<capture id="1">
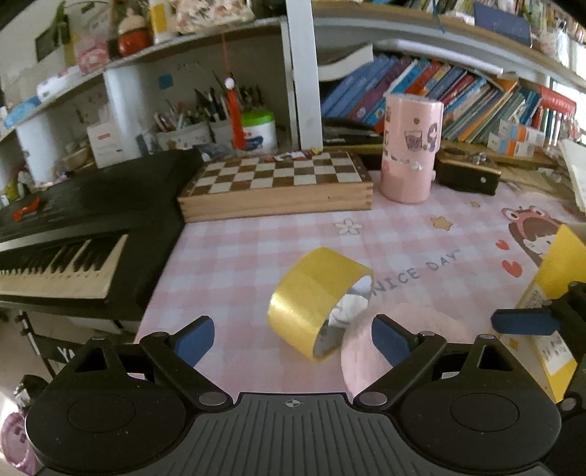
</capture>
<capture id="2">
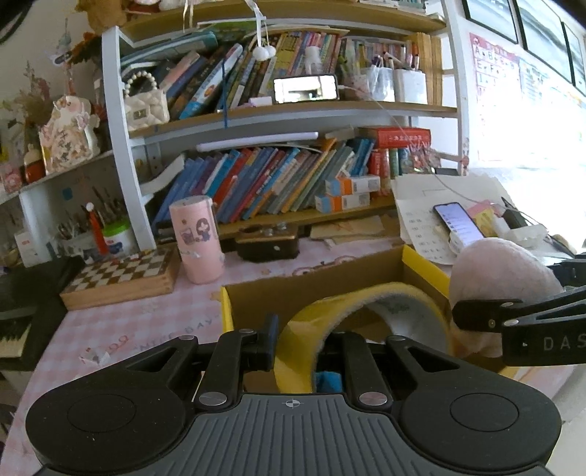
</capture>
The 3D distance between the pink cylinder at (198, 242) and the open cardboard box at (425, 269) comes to 39.0 cm.
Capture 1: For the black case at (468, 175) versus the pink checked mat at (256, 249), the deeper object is the black case.
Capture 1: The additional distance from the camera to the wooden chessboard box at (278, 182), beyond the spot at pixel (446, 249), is 6.8 cm.
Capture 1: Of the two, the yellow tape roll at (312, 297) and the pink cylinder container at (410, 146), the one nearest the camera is the yellow tape roll.
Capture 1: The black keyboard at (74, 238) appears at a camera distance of 37.5 cm.
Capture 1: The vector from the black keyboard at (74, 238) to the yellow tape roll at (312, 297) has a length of 45.6 cm.
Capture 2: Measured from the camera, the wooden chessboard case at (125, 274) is 49.6 cm away.
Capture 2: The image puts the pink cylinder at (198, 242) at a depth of 49.4 cm.
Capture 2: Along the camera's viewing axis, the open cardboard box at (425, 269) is 30.0 cm out.
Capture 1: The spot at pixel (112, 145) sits 53.1 cm from the camera.
